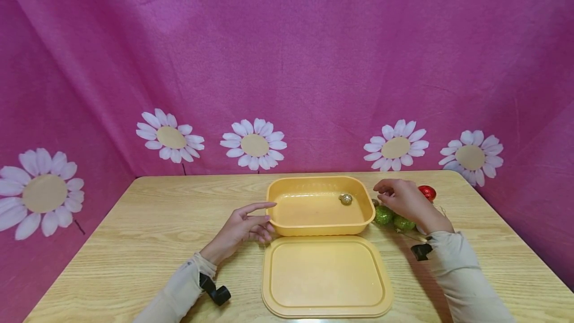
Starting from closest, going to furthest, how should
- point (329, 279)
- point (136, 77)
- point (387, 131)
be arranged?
point (329, 279) < point (136, 77) < point (387, 131)

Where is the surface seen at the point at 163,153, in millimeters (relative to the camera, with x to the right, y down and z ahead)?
(-342, -26, 643)

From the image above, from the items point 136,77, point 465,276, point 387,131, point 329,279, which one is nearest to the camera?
point 465,276

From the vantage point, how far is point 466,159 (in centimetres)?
64.7

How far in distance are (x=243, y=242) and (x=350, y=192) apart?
1.007 feet

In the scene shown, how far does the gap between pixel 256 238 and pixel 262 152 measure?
0.868 ft

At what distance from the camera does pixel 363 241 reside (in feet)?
1.630

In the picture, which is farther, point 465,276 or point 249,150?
point 249,150

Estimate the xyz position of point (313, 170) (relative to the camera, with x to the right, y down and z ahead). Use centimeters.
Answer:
(9.2, 2.9, 69.6)

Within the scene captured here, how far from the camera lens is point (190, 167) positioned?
0.693 meters

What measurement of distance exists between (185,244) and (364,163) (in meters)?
0.533

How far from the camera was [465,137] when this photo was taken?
623 mm

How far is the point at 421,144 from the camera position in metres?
0.628

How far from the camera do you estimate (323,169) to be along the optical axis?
692mm

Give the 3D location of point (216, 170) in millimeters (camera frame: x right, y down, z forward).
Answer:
(-207, 30, 698)

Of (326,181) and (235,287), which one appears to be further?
(326,181)

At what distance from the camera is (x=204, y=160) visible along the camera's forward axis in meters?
0.667

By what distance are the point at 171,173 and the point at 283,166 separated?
35.4 cm

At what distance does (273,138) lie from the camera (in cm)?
61.5

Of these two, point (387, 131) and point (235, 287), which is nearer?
point (235, 287)

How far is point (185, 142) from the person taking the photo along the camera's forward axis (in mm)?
623

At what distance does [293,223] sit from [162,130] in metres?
0.436

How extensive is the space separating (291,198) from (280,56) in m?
0.385
